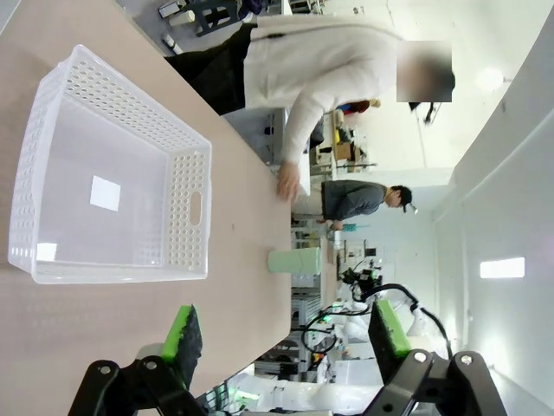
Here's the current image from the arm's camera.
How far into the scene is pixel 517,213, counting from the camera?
102.7 inches.
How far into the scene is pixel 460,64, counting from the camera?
121.2 inches.
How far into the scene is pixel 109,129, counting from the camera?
15.2 inches.
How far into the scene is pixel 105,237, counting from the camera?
14.7 inches.
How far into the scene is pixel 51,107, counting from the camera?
8.8 inches.
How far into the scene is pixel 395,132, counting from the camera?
147.7 inches.
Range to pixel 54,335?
10.7 inches.
